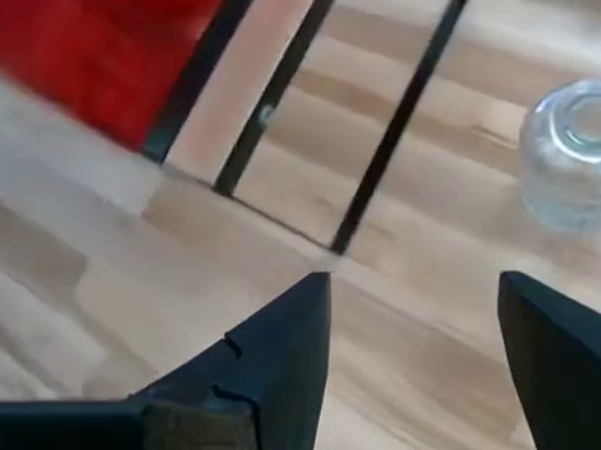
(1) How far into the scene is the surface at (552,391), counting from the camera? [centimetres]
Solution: 7.9 cm
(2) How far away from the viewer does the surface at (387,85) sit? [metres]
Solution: 0.346 m
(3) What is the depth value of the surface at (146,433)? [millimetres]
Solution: 37 mm
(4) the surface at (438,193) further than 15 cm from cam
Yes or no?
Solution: yes
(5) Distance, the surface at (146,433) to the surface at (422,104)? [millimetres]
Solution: 323 mm
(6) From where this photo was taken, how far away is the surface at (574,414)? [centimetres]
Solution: 7.3 cm
